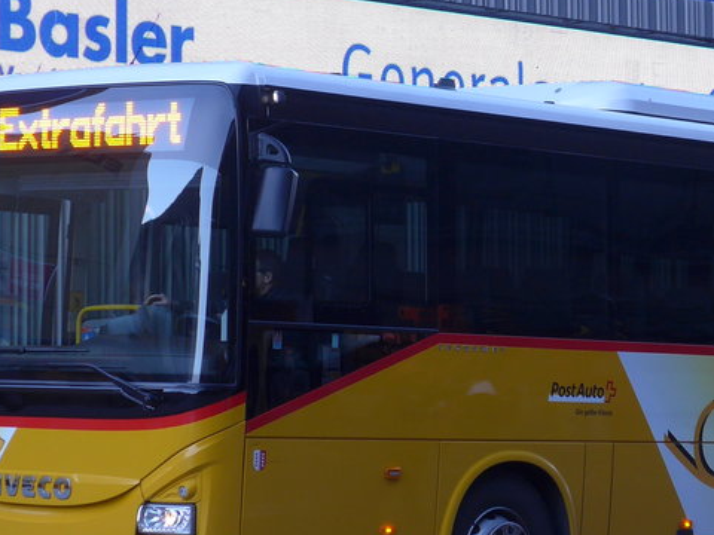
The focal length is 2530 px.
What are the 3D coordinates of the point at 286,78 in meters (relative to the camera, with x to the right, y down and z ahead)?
(-0.36, -0.98, 13.10)

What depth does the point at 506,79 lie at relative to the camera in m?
23.1

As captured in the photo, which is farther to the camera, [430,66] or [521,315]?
[430,66]

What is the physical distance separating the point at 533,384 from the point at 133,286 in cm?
260

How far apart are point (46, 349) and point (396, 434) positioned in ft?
6.24

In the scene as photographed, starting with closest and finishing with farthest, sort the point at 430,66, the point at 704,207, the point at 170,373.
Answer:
the point at 170,373, the point at 704,207, the point at 430,66

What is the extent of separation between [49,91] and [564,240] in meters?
3.11

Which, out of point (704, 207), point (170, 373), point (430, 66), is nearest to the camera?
point (170, 373)

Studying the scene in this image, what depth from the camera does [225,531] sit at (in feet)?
41.7

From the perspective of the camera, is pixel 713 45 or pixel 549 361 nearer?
pixel 549 361

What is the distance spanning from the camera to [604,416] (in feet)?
48.3

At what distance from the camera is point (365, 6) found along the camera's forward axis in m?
21.8

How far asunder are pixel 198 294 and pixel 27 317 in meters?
1.05

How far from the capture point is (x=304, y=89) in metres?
13.1

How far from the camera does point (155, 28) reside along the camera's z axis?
1997 cm

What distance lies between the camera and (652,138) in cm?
1518

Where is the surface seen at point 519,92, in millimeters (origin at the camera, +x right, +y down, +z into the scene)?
(1010, -1084, 15692)

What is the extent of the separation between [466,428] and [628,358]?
1.42 meters

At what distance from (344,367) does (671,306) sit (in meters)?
2.72

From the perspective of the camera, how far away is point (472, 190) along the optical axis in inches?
551

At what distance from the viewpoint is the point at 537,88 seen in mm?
15738

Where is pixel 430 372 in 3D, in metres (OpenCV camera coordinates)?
(0.40, 0.57, 13.75)
